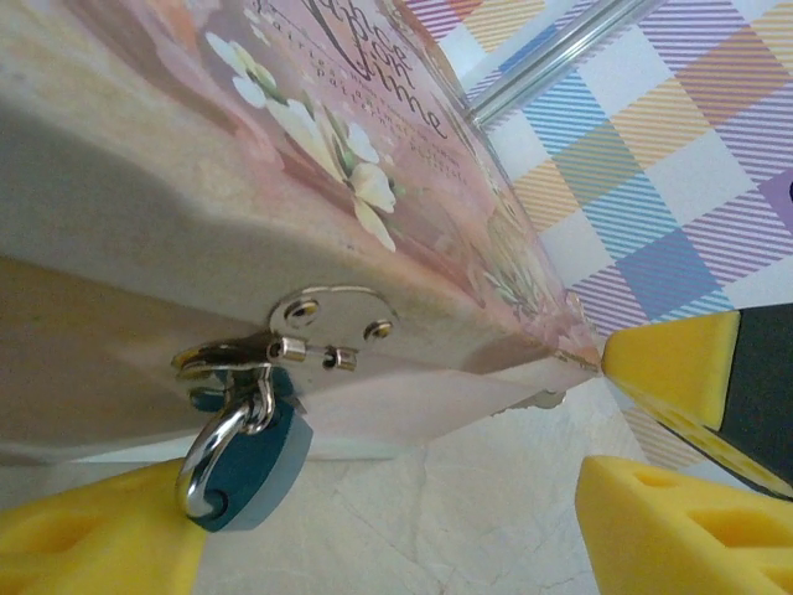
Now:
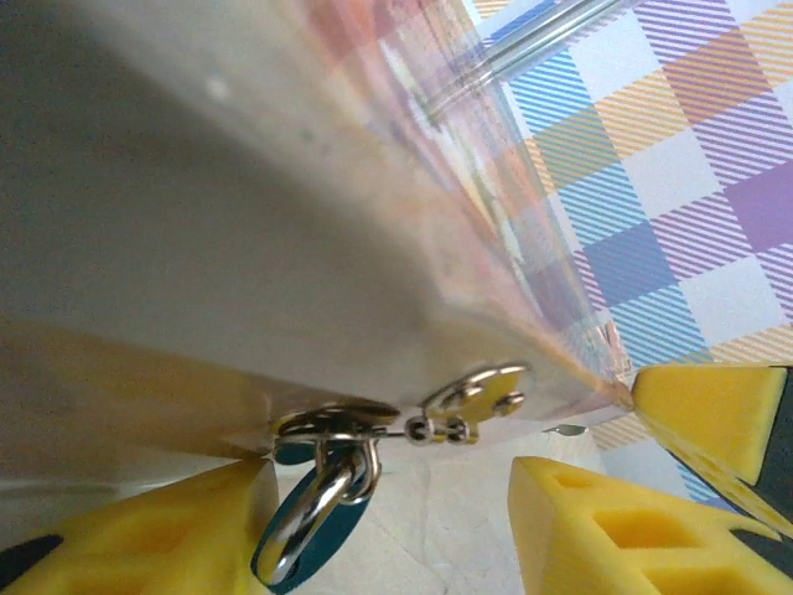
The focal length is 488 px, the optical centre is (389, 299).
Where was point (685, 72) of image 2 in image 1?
[700, 76]
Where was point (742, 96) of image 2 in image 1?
[764, 90]
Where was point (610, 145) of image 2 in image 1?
[630, 157]
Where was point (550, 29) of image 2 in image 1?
[557, 53]
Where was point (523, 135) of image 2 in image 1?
[541, 158]
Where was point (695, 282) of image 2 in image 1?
[741, 285]
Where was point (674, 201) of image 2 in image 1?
[706, 205]
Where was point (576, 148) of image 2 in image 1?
[597, 163]
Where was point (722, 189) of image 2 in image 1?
[756, 186]
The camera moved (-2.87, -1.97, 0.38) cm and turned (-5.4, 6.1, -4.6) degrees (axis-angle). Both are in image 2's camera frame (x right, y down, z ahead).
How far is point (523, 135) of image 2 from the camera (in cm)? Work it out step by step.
Match in image 1: (541, 158)
Lens distortion: small
Without the rotation = (541, 158) rotated by (5.4, -6.1, 4.6) degrees = (502, 122)
Disparity in x = 502 - 523 = -21 px
Pixels from centre = 502 - 389 = 113 px
Depth = (focal length * move right - pixels from centre * move ahead) / disparity = (488 * (-2.87) - 113 * 0.38) / (-21) = (-1400.56 - 42.94) / (-21) = -1443.5 / (-21) = 68.7 cm
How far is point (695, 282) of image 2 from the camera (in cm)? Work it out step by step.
Match in image 1: (741, 285)
Lens distortion: small
Without the rotation = (741, 285) rotated by (5.4, -6.1, 4.6) degrees = (670, 266)
Disparity in x = 670 - 695 = -25 px
Pixels from centre = 670 - 389 = 281 px
Depth = (focal length * move right - pixels from centre * move ahead) / disparity = (488 * (-2.87) - 281 * 0.38) / (-25) = (-1400.56 - 106.78) / (-25) = -1507.34 / (-25) = 60.3 cm
